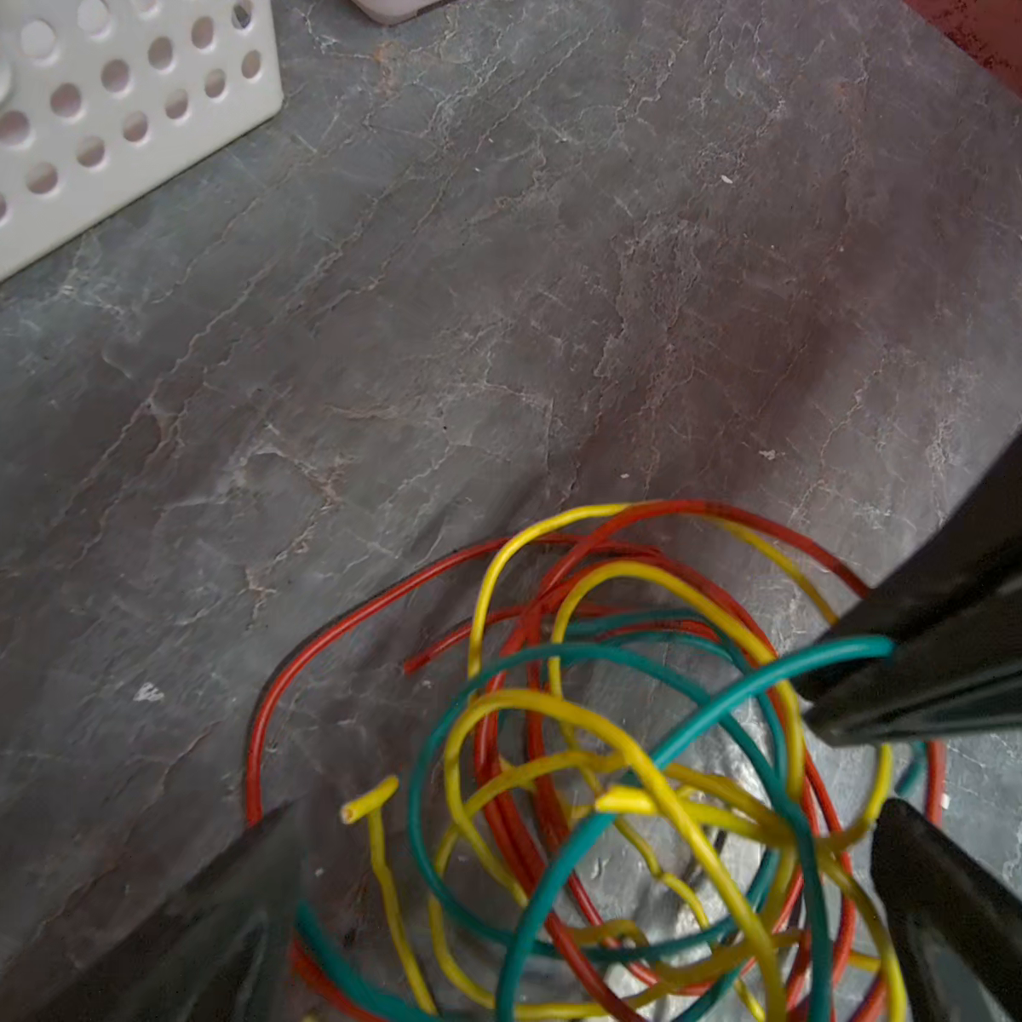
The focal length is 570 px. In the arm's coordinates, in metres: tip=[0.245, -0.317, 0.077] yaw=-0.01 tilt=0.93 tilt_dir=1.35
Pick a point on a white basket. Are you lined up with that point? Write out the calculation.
White basket: pixel (143, 79)
Going straight down, the gripper lands at: (527, 817)
Error right in the image ≈ -0.124 m
Error up in the image ≈ 0.179 m
Image right, in the arm's axes = (cos(yaw), sin(yaw)) = (cos(-0.01), sin(-0.01)) = (1.000, -0.010)
Image up, in the arm's axes = (-sin(yaw), cos(yaw)) = (0.010, 1.000)
Move = error right × image right + error up × image up = -0.124 × (1.000, -0.010) + 0.179 × (0.010, 1.000) = (-0.122, 0.180) m
Target = tip + move = (0.245, -0.317) + (-0.122, 0.180) = (0.123, -0.137) m
Distance to move = √((-0.122)² + 0.180²) = 0.217 m
Lined up (within 0.02 m)? 0.217 ≥ 0.02, so no
